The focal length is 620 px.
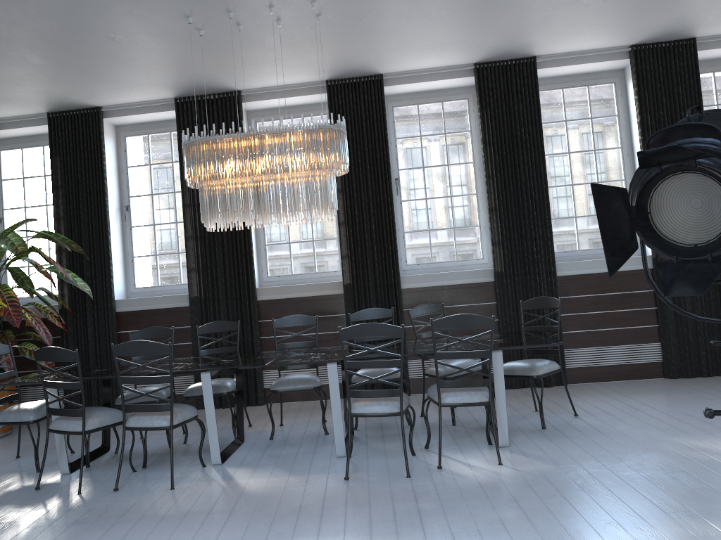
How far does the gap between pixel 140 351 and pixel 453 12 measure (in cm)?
351

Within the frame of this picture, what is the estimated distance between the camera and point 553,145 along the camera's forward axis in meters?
6.67

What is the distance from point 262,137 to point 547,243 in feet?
10.4

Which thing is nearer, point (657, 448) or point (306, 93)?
point (657, 448)

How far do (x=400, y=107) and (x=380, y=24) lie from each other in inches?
68.2

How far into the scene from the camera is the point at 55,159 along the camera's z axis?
6.76 meters

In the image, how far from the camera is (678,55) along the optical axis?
6153 millimetres

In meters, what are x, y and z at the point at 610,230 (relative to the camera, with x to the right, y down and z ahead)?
(0.54, -0.03, 1.36)

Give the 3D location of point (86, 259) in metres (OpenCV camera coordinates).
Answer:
(-2.93, 0.16, 6.68)

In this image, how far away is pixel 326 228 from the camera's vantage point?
6878mm

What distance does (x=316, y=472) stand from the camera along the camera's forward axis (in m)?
4.05

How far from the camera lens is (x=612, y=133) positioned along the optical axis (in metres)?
6.61

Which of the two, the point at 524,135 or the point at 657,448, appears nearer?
the point at 657,448

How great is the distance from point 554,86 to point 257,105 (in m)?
3.21

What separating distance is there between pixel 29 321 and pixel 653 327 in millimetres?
5932

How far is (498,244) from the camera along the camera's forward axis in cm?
628

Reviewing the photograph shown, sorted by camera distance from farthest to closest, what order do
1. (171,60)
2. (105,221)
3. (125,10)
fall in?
(105,221)
(171,60)
(125,10)

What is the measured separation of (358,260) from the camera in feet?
21.0

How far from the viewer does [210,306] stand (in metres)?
6.53

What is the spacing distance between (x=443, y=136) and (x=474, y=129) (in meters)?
0.34

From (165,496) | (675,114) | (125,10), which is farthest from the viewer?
(675,114)

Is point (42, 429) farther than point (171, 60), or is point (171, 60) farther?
point (42, 429)

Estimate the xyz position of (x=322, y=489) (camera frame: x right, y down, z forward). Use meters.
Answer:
(-0.22, 1.45, 3.70)
